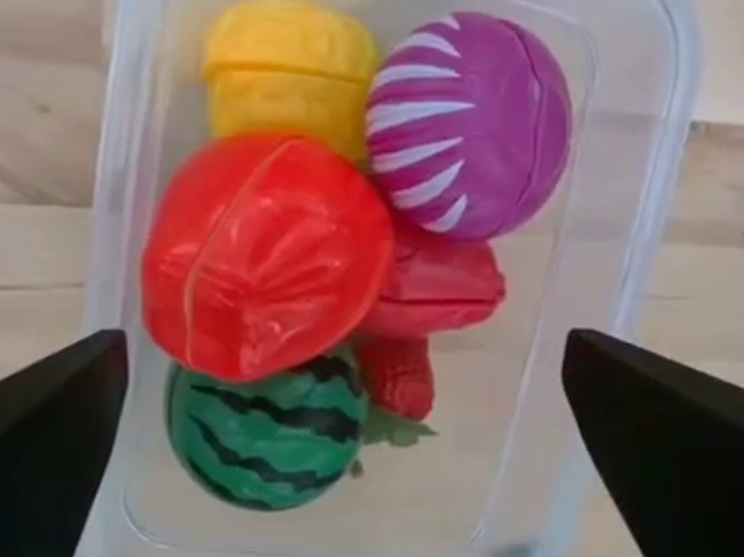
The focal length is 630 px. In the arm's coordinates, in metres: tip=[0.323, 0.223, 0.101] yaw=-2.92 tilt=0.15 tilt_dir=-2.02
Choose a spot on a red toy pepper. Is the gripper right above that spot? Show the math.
Red toy pepper: at (268, 245)
Spot straight below the gripper: (331, 296)
Offset right in the image ≈ -0.014 m
Offset up in the image ≈ 0.011 m
Image right, in the arm's axes = (cos(yaw), sin(yaw)) = (cos(-2.92), sin(-2.92)) = (-0.976, -0.220)
Image up, in the arm's axes = (-sin(yaw), cos(yaw)) = (0.220, -0.976)
Move = offset right × image right + offset up × image up = -0.014 × (-0.976, -0.220) + 0.011 × (0.220, -0.976) = (0.016, -0.008) m
Target = tip + move = (0.323, 0.223) + (0.016, -0.008) = (0.339, 0.215) m
Distance to move = √(0.016² + (-0.008)²) = 0.018 m
Lined up (within 0.02 m)? 0.018 < 0.02, so yes
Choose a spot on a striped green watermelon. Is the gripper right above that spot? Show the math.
Striped green watermelon: at (265, 434)
Spot straight below the gripper: (331, 296)
Offset right in the image ≈ -0.014 m
Offset up in the image ≈ -0.047 m
Image right, in the arm's axes = (cos(yaw), sin(yaw)) = (cos(-2.92), sin(-2.92)) = (-0.976, -0.220)
Image up, in the arm's axes = (-sin(yaw), cos(yaw)) = (0.220, -0.976)
Move = offset right × image right + offset up × image up = -0.014 × (-0.976, -0.220) + (-0.047) × (0.220, -0.976) = (0.003, 0.049) m
Target = tip + move = (0.323, 0.223) + (0.003, 0.049) = (0.326, 0.272) m
Distance to move = √(0.003² + 0.049²) = 0.049 m
Lined up (within 0.02 m)? 0.049 ≥ 0.02, so no
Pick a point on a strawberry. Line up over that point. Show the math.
Strawberry: at (398, 371)
Spot straight below the gripper: (331, 296)
Offset right in the image ≈ 0.029 m
Offset up in the image ≈ -0.040 m
Image right, in the arm's axes = (cos(yaw), sin(yaw)) = (cos(-2.92), sin(-2.92)) = (-0.976, -0.220)
Image up, in the arm's axes = (-sin(yaw), cos(yaw)) = (0.220, -0.976)
Move = offset right × image right + offset up × image up = 0.029 × (-0.976, -0.220) + (-0.040) × (0.220, -0.976) = (-0.037, 0.033) m
Target = tip + move = (0.323, 0.223) + (-0.037, 0.033) = (0.286, 0.256) m
Distance to move = √((-0.037)² + 0.033²) = 0.050 m
Lined up to begin with (within 0.02 m)? 0.050 ≥ 0.02, so no
